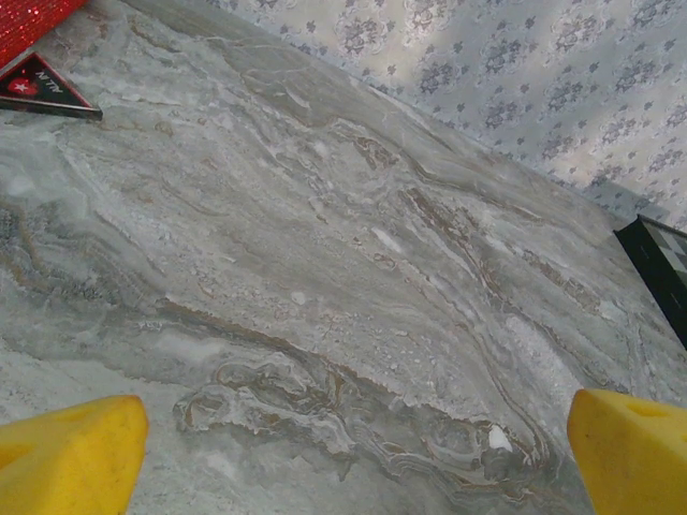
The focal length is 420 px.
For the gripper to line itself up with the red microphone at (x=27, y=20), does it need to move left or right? Left
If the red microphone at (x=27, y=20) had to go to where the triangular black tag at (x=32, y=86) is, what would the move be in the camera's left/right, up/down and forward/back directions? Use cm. Right: 0.6 centimeters / down: 4.4 centimeters / back: 0.3 centimeters
